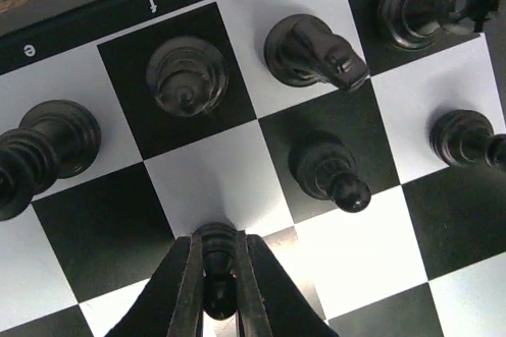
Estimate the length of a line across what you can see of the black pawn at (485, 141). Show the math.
Actual size ~ 1.2 cm
Opposite edges: (482, 164), (488, 120)
Size in pixels = sqrt((488 - 482)**2 + (164 - 120)**2) = 44 px
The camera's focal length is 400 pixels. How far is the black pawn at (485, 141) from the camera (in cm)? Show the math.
Depth = focal length * actual size / size in pixels = 400 * 1.2 / 44 = 10.9 cm
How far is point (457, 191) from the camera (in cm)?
11.2
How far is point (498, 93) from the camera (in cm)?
10.8
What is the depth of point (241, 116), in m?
0.10
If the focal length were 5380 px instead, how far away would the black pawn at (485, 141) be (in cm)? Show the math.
Depth = focal length * actual size / size in pixels = 5380 * 1.2 / 44 = 146.7 cm
